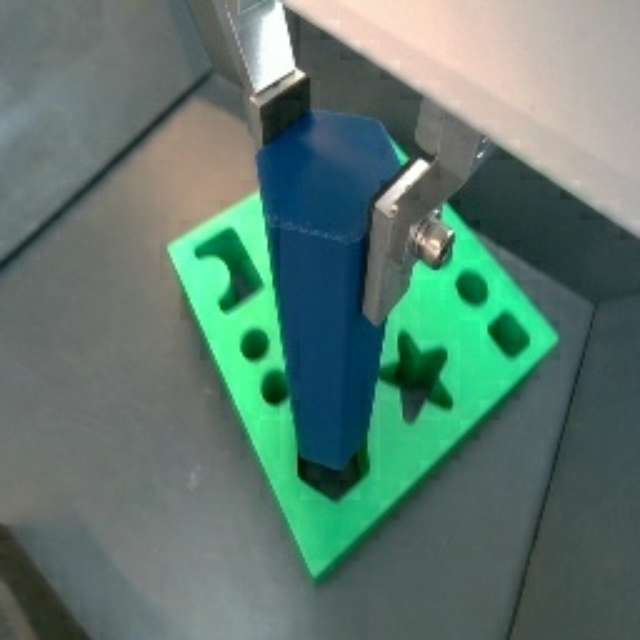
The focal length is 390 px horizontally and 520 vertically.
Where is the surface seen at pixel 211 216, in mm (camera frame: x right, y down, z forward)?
(-108, -83, 414)

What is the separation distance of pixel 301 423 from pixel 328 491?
0.108 m

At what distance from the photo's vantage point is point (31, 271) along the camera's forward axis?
0.383 metres

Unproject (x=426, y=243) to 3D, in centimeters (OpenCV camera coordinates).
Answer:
(3.1, -1.6, 10.8)

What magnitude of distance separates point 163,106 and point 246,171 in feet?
0.435

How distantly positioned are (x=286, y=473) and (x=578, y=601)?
196mm

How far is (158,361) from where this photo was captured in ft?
1.131

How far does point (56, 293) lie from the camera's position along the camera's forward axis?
37.2cm

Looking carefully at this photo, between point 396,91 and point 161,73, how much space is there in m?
0.287

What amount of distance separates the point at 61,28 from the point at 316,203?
0.447 metres

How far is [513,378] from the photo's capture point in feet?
0.941

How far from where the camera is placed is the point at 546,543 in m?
0.278

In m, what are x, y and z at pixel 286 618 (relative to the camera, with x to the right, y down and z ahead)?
(-0.018, 0.155, 0.267)

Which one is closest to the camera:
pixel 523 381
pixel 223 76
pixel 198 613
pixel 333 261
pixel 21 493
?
pixel 333 261

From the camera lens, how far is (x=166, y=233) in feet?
1.325

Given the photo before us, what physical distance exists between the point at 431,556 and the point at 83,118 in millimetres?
471

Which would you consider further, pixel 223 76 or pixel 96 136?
pixel 223 76

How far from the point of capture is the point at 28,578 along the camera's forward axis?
254 millimetres

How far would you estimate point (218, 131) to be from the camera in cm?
46.8

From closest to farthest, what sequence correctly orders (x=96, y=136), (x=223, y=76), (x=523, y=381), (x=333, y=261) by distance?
1. (x=333, y=261)
2. (x=523, y=381)
3. (x=96, y=136)
4. (x=223, y=76)

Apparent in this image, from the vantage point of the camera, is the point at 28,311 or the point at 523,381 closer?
the point at 523,381

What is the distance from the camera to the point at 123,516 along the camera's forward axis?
11.51 inches

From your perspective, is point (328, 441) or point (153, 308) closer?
point (328, 441)
